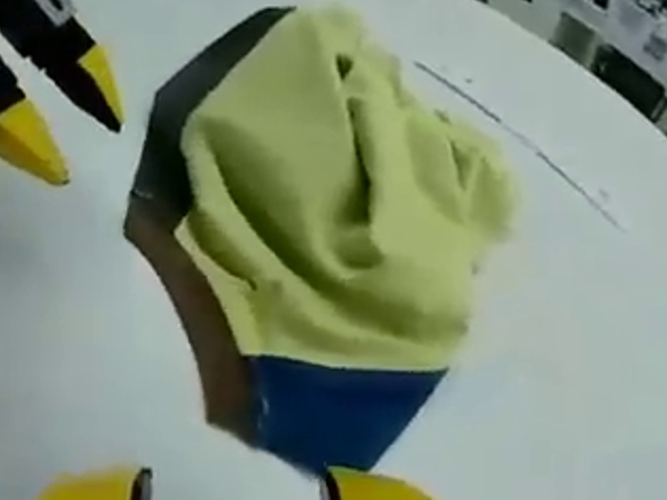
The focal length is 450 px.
Compute the depth of the garment at (348, 202) in camera coordinates. Use centimetres. Answer in a sentence.
Answer:
I'd estimate 22.6 centimeters.
Is point (602, 272) less than 15 centimeters away from where the picture was taken? Answer yes or no.
Answer:
no
How far from the camera would you say point (274, 469) is? Use centimetres. Tell me briefly.
Answer:
Maybe 16.6 centimeters.
Tell me the distance between the camera and the template at (168, 117). Use centimetres. Answer in a sentence.
Answer:
I'd estimate 27.5 centimeters.
From where this photo was taken, how far away is point (598, 92)? Use centimetres. Tell me briefly.
Answer:
Looks like 72.3 centimeters.
